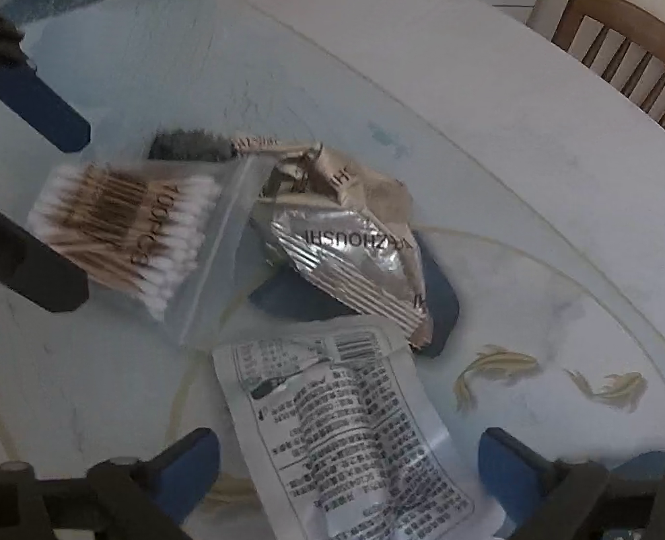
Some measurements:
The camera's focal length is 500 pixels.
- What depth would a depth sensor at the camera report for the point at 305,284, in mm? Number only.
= 198
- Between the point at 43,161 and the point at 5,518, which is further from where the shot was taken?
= point at 43,161
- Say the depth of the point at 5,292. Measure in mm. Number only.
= 170
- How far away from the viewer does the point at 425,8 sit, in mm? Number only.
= 435
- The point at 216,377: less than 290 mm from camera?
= Yes.
